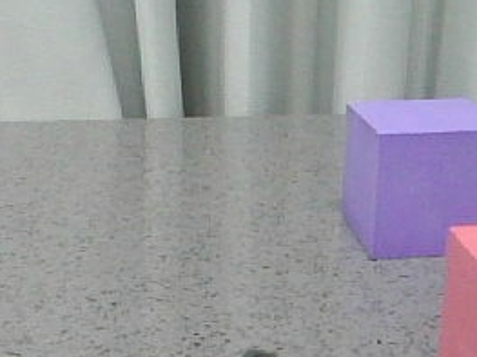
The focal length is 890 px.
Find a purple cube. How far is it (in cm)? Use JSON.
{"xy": [425, 169], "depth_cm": 39.2}
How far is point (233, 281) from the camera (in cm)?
38.5
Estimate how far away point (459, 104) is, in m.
0.434
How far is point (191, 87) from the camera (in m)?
0.683
